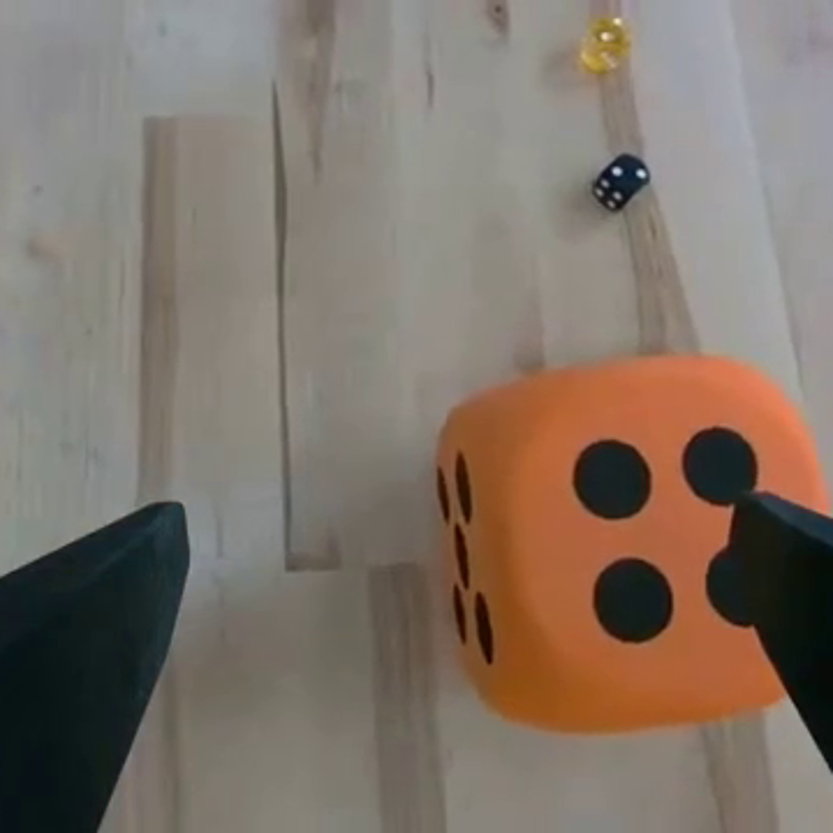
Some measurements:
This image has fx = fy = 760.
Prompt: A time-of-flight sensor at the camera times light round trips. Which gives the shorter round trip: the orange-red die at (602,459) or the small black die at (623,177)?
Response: the orange-red die

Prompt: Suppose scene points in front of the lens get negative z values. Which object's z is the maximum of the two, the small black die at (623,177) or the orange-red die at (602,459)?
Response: the orange-red die

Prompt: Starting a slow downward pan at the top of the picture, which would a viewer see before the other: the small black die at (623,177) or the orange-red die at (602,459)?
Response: the small black die

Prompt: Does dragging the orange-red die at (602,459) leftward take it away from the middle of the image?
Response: no

